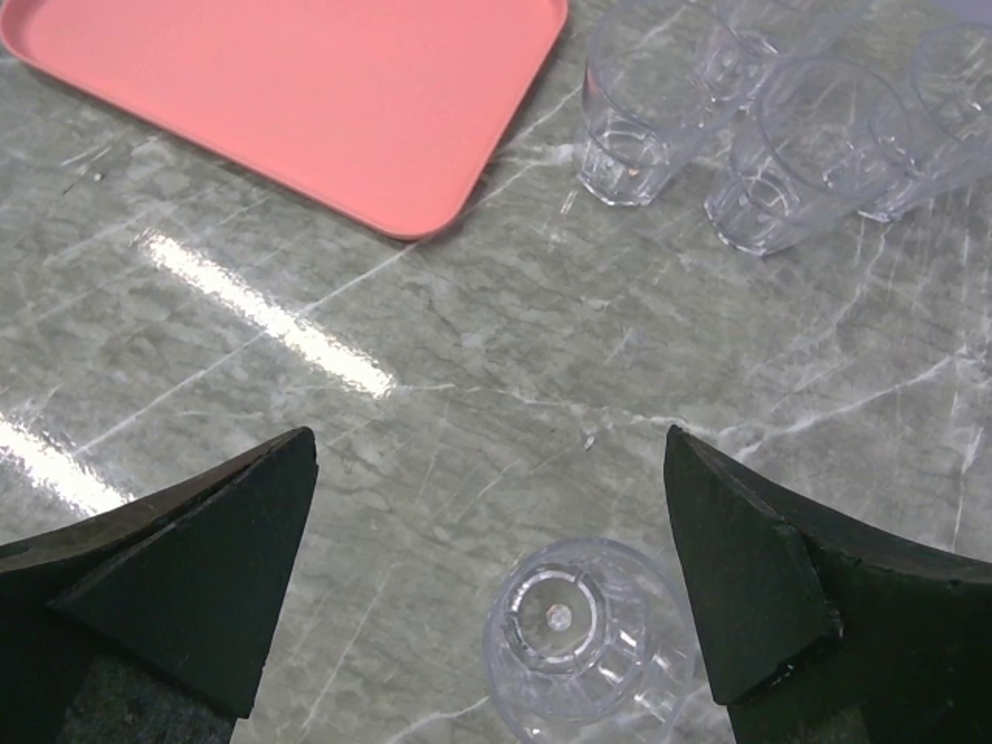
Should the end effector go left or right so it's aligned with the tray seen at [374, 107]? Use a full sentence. The side of the gripper that the tray seen at [374, 107] is on is the left.
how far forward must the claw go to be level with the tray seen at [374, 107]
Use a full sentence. In the gripper's forward direction, the gap from the tips to the tray seen at [374, 107] measures 29.0 cm.
